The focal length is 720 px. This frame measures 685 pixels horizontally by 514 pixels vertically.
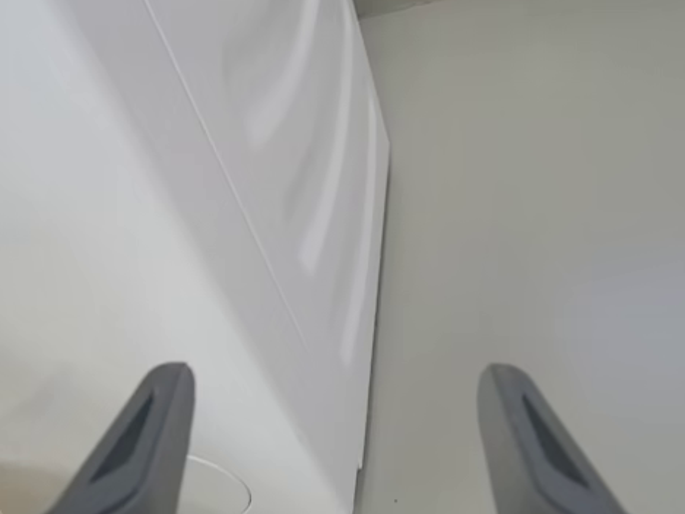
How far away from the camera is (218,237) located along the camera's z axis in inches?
11.99

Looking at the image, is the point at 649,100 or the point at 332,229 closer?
the point at 332,229

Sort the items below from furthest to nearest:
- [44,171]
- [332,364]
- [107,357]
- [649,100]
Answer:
1. [649,100]
2. [332,364]
3. [107,357]
4. [44,171]

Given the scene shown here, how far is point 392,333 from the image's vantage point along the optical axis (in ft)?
1.85

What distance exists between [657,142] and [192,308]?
478 mm

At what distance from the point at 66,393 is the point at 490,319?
313 millimetres

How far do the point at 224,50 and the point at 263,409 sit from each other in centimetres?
17.7

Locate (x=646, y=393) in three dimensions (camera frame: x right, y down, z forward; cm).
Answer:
(19.5, 8.9, 47.1)

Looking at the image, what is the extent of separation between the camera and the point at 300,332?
0.39 metres

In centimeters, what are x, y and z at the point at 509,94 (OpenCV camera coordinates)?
(16.6, -16.3, 73.2)

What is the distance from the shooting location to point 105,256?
291mm

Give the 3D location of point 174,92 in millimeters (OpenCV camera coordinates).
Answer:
(-66, -64, 279)

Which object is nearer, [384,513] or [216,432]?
[216,432]

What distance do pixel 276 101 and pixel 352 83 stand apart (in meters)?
0.20

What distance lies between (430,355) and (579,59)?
0.38m

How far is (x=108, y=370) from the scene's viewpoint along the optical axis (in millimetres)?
351

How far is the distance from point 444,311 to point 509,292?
0.05m

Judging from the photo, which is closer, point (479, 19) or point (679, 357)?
point (679, 357)

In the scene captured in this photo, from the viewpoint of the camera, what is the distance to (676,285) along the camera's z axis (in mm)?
522

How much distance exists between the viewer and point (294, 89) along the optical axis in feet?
1.40

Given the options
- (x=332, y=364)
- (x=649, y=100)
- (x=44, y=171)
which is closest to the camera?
(x=44, y=171)

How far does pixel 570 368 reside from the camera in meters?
0.50

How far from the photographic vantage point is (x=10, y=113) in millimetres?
243
